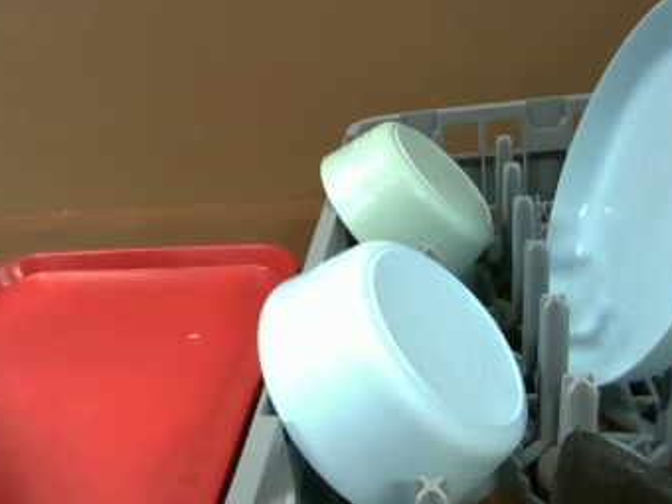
Prompt: distance camera the spot at [591, 208]
Response: 16 inches

Prompt: Please report the distance between the lens and the spot at [135, 283].
Response: 21 inches

Prompt: Depth reading at the spot at [489, 85]?
Response: 23 inches

Prompt: Tell me how far into the scene the spot at [331, 107] sits, measured from the camera.
Response: 24 inches

